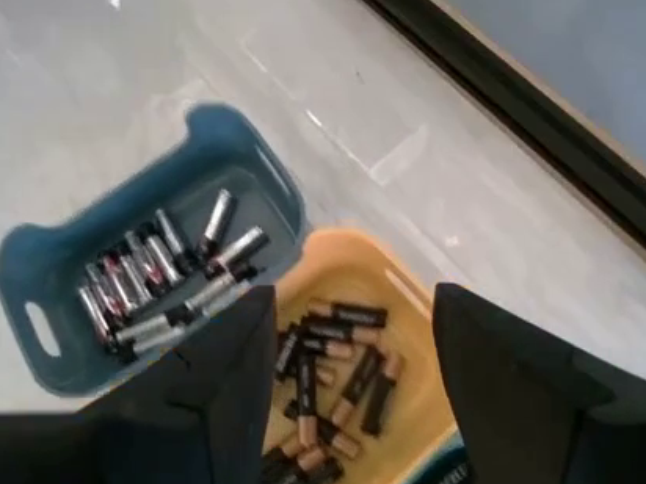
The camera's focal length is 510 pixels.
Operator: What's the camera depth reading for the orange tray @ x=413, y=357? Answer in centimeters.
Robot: about 26.9 cm
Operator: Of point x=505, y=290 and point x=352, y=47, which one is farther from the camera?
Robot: point x=352, y=47
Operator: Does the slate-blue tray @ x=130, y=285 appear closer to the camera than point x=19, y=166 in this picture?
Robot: yep
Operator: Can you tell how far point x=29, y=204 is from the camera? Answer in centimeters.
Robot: about 33.9 cm
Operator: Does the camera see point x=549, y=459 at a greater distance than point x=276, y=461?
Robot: nope
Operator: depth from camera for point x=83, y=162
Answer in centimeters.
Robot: about 34.3 cm
